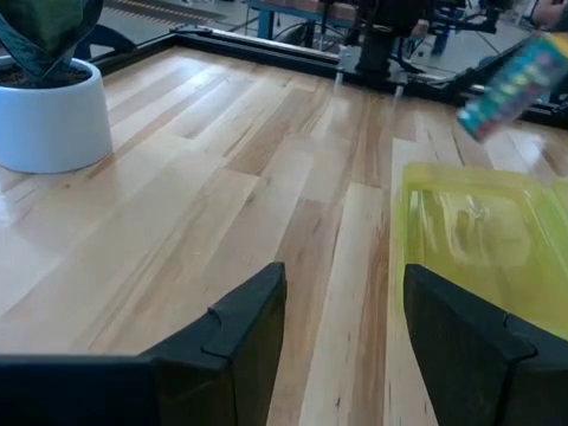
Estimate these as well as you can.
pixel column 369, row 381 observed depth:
21 centimetres.
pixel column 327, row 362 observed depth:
22 centimetres.
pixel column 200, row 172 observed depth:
38 centimetres.
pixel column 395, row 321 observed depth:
25 centimetres.
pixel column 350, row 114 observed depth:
55 centimetres.
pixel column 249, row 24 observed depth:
413 centimetres.
